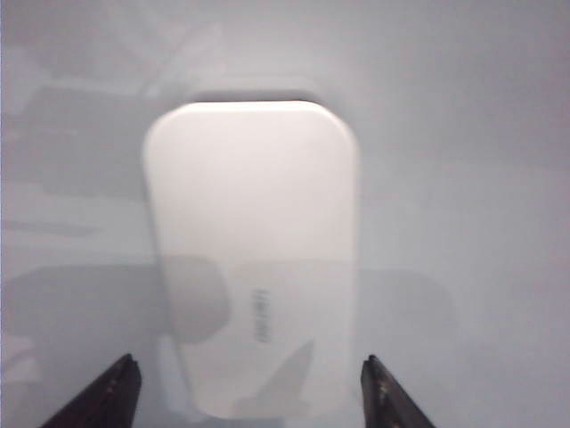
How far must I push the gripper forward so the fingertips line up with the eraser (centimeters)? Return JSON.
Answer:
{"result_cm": 4.2}
